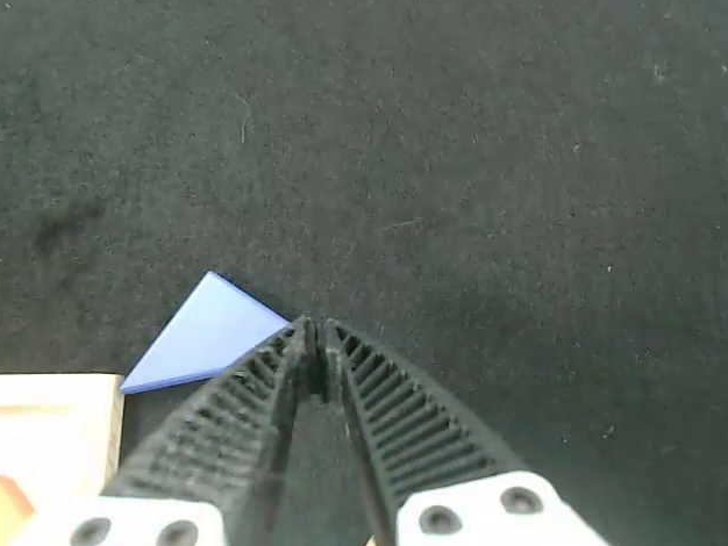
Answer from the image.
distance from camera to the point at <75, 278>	0.187 m
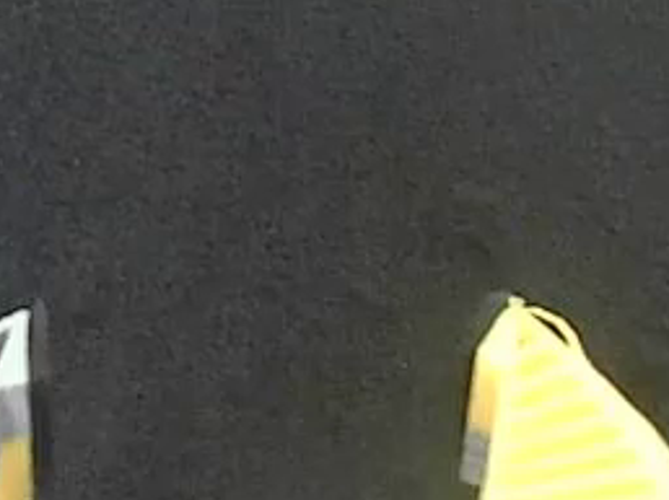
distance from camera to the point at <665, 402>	0.247 m
